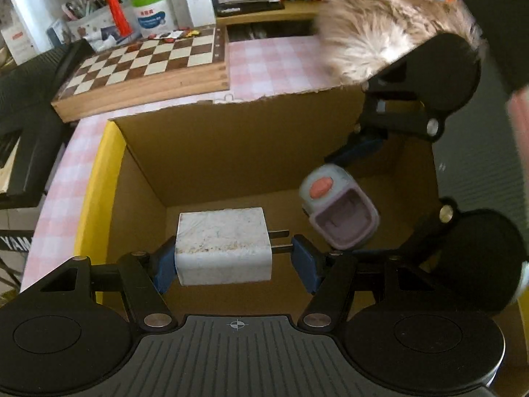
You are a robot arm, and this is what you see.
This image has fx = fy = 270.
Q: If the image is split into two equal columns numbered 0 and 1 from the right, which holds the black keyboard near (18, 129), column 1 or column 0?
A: column 1
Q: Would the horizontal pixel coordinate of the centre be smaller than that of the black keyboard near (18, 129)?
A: no
